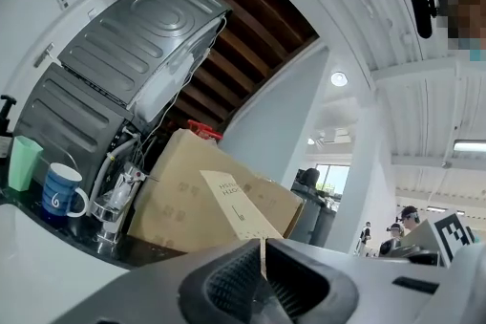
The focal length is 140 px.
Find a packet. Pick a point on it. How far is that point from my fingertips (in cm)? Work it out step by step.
Where the fingertips would meet: at (271, 235), depth ≈ 11.0 cm
Packet: at (233, 205), depth ≈ 15.2 cm
Forward = object depth - fingertip depth = 15.2 - 11.0 = 4.2 cm
Right of the fingertips ≈ -3.9 cm
Down from the fingertips ≈ -1.4 cm
Straight-line distance = sqrt(forward^2 + right^2 + down^2) = sqrt(4.2^2 + (-3.9)^2 + (-1.4)^2) = 5.9 cm
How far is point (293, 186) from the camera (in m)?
1.05
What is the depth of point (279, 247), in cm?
9.0
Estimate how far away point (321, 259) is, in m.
0.07
